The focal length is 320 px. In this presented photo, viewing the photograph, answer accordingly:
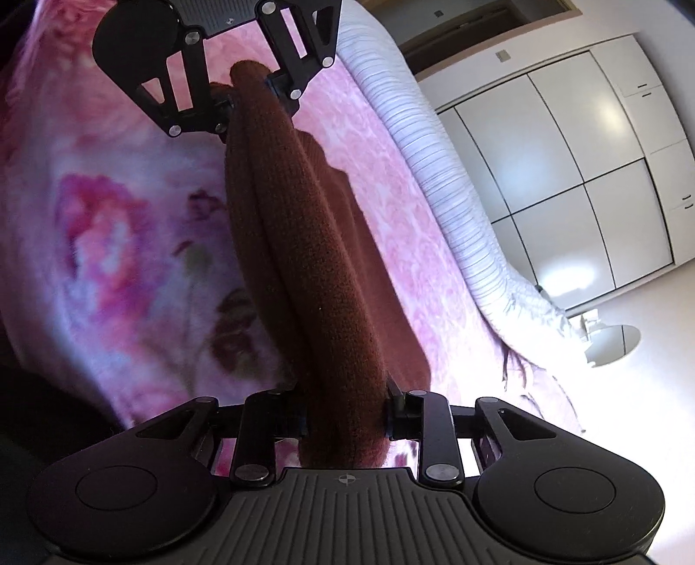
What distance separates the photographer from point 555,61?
4.448 ft

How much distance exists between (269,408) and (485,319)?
901 mm

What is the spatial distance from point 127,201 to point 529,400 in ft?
3.180

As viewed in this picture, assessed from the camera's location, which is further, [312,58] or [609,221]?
[609,221]

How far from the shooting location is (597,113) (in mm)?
1364

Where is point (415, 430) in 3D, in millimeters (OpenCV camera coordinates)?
(21, 41, 98)

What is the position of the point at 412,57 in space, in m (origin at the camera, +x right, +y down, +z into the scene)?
(0.548, -2.191, 2.260)

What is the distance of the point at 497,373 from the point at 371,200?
59.3 cm

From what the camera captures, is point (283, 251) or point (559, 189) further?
point (559, 189)

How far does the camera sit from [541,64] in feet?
4.600

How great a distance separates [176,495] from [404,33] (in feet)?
10.582

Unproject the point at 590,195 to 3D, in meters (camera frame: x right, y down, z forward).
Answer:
(1.515, -0.674, 1.562)

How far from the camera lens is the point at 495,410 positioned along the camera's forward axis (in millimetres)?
84

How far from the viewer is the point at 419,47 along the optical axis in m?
2.204

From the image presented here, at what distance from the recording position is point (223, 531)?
0.041m

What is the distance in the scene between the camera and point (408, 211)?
62.3cm

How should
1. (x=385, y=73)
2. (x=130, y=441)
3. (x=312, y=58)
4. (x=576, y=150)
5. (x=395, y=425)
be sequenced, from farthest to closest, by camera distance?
(x=576, y=150) → (x=385, y=73) → (x=312, y=58) → (x=395, y=425) → (x=130, y=441)

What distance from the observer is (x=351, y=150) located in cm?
47.9

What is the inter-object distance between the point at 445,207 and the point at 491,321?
341 mm

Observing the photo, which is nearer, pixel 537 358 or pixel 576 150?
pixel 537 358

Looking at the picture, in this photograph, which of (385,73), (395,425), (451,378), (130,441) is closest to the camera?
(130,441)

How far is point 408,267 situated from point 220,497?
1.527 feet

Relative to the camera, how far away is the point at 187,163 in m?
0.185
